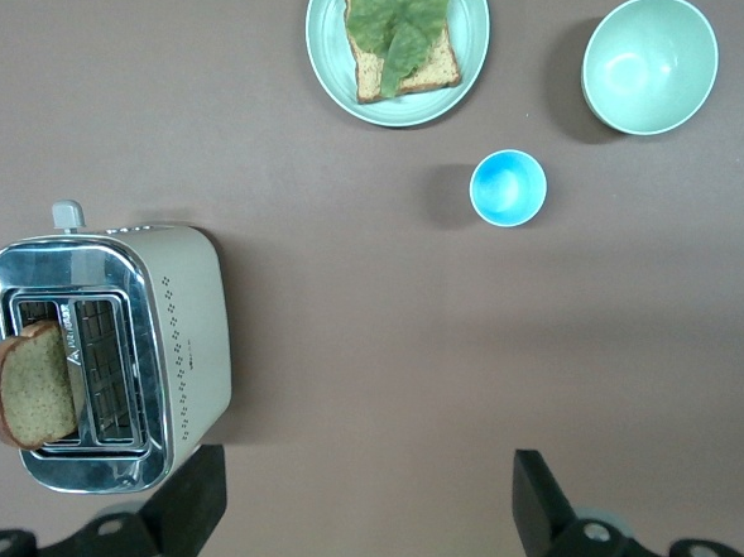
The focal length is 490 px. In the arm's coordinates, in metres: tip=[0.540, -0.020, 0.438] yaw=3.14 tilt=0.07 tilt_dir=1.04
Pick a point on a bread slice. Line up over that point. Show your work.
Bread slice: at (33, 399)
Going straight down, the gripper lands at: (405, 287)
Offset right in the picture ≈ -0.319 m
Offset up in the picture ≈ -0.065 m
Picture right, in the arm's axes = (cos(yaw), sin(yaw)) = (cos(3.14), sin(3.14)) = (-1.000, 0.002)
Picture up, in the arm's axes = (-sin(yaw), cos(yaw)) = (-0.002, -1.000)
Move = offset right · picture right + offset up · picture up = -0.319 · (-1.000, 0.002) + (-0.065) · (-0.002, -1.000) = (0.319, 0.064) m
Target = tip + move = (0.540, -0.020) + (0.319, 0.064) = (0.859, 0.044) m
Distance to move = √(0.319² + 0.064²) = 0.325 m
Lined up to begin with (within 0.02 m)? 0.325 ≥ 0.02, so no
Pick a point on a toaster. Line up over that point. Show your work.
Toaster: at (134, 297)
Going straight down, the gripper lands at: (405, 287)
Offset right in the picture ≈ -0.236 m
Offset up in the picture ≈ 0.020 m, ignoring height (the point only appears below the landing spot because of the viewpoint)
Picture right, in the arm's axes = (cos(yaw), sin(yaw)) = (cos(3.14), sin(3.14)) = (-1.000, 0.002)
Picture up, in the arm's axes = (-sin(yaw), cos(yaw)) = (-0.002, -1.000)
Move = offset right · picture right + offset up · picture up = -0.236 · (-1.000, 0.002) + 0.020 · (-0.002, -1.000) = (0.236, -0.020) m
Target = tip + move = (0.540, -0.020) + (0.236, -0.020) = (0.776, -0.040) m
Distance to move = √(0.236² + (-0.020)²) = 0.237 m
Lined up to begin with (within 0.02 m)? 0.237 ≥ 0.02, so no
